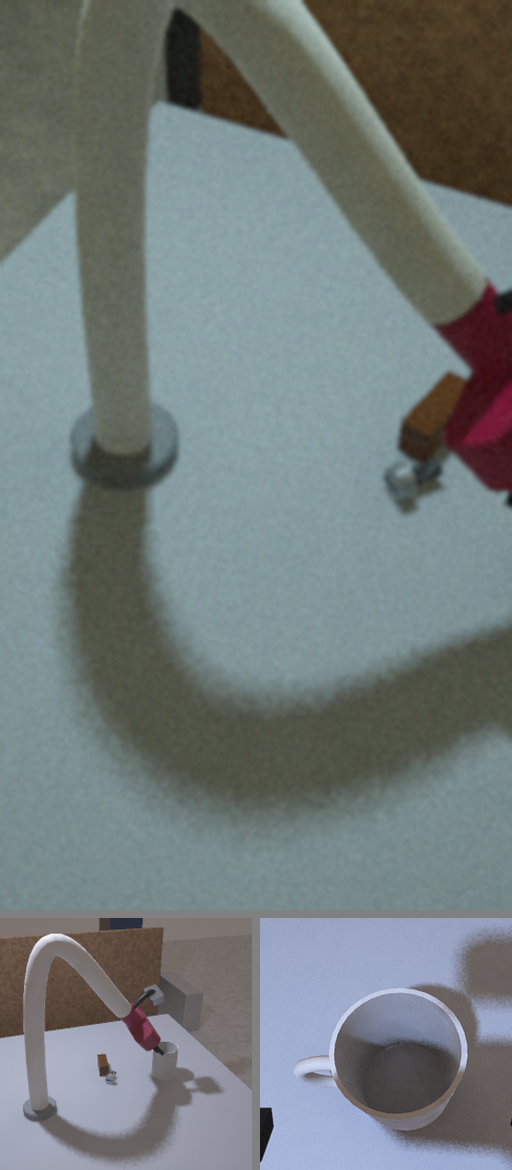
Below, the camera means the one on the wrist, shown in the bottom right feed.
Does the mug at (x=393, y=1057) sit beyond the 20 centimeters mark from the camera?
Yes.
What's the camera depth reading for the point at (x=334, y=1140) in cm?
26.3 centimeters.
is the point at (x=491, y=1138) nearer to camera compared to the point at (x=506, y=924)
Yes.
